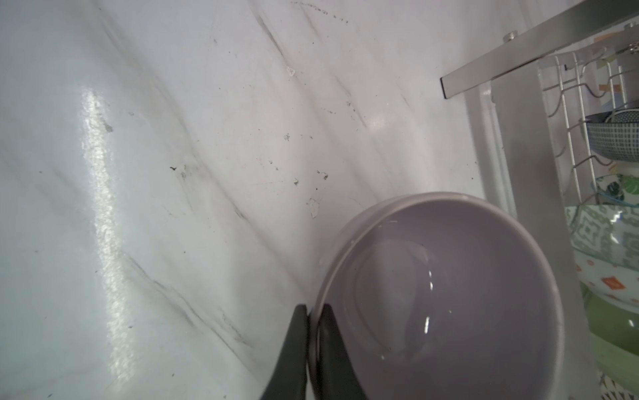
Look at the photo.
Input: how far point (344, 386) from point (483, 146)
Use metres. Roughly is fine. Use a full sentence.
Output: The distance of point (344, 386) from point (483, 146) is about 0.28 metres.
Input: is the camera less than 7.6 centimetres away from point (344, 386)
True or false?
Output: true
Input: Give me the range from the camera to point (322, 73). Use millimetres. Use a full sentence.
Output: The estimated depth of point (322, 73) from the camera is 174 millimetres.
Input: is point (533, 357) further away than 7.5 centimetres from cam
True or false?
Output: true
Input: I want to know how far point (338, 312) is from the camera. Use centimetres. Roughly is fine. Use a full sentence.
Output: Relative to the camera, point (338, 312) sits at a depth of 13 centimetres.
